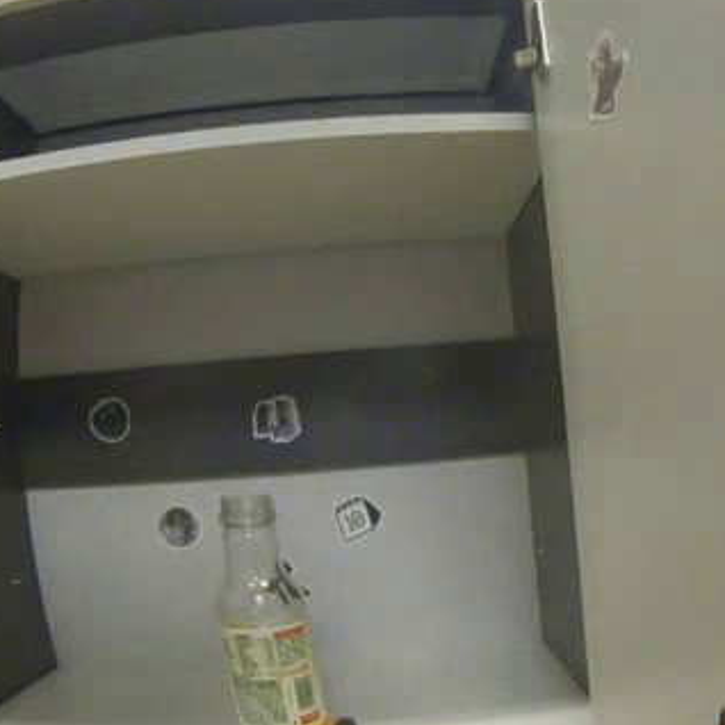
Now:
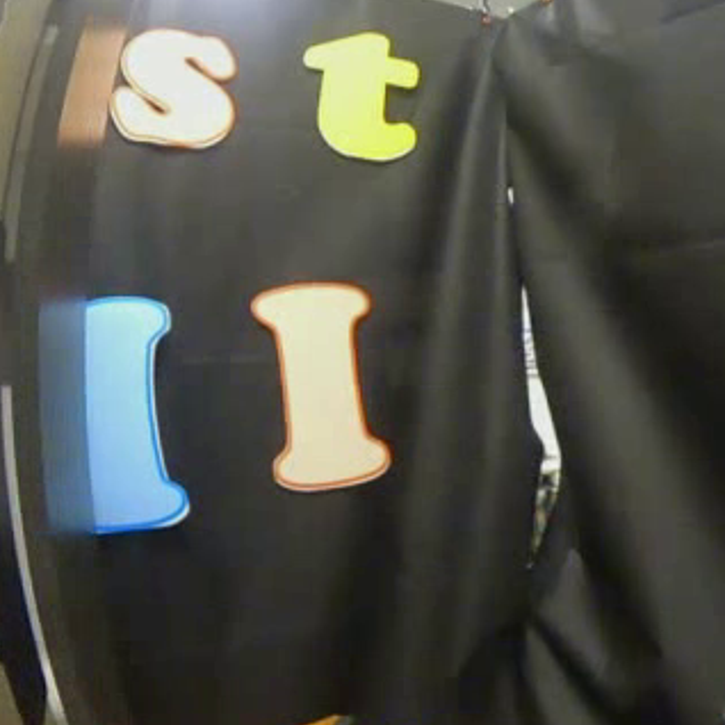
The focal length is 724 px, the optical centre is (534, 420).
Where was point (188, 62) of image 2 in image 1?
hidden
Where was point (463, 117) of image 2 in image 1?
out of view
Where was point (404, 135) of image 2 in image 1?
out of view
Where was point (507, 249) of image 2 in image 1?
out of view
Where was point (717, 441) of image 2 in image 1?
out of view
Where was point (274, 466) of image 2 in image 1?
hidden
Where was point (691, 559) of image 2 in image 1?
out of view
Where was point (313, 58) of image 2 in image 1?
hidden
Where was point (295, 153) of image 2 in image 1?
hidden
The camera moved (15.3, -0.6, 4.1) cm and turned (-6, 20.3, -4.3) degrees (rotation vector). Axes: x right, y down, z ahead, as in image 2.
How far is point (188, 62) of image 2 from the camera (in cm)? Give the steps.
Same point in image 1: hidden, so can't triangulate
Estimated depth ≈ 81.1 cm
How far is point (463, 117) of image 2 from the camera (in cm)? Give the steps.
Same point in image 1: out of view, so can't triangulate
Estimated depth ≈ 112.4 cm
